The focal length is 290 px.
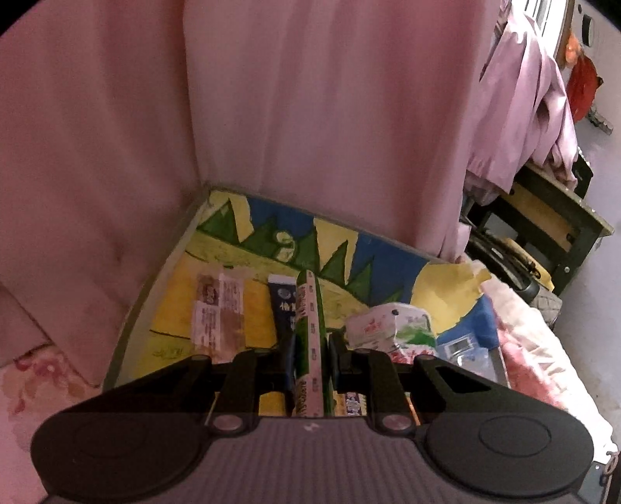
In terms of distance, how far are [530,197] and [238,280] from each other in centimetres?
76.3

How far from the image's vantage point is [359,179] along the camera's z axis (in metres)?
0.314

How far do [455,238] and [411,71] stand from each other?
214 mm

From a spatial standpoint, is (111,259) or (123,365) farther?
(111,259)

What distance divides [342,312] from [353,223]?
11.5 cm

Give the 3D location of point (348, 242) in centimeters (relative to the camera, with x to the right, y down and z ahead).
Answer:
(4.0, -3.0, 32.4)

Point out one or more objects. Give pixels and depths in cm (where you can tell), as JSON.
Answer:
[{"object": "dark-framed wooden table", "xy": [550, 221], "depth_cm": 54.5}, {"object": "pink floral bedsheet", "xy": [35, 388]}, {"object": "painted board", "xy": [217, 247], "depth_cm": 27.5}, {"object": "pink curtain", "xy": [310, 116], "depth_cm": 26.6}]

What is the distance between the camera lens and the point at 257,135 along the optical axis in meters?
0.254

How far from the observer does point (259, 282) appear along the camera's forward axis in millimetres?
265

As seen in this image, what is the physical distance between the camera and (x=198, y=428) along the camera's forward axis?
5.3 centimetres

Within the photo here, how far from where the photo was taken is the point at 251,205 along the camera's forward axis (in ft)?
0.985

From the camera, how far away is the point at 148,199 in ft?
0.776

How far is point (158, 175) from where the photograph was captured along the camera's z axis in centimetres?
23.4

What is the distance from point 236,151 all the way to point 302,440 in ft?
0.872

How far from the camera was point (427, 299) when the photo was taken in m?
0.335

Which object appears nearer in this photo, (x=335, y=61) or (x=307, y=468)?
(x=307, y=468)

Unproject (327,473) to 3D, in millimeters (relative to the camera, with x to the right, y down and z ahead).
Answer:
(3, 36, 42)

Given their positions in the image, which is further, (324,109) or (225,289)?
(324,109)
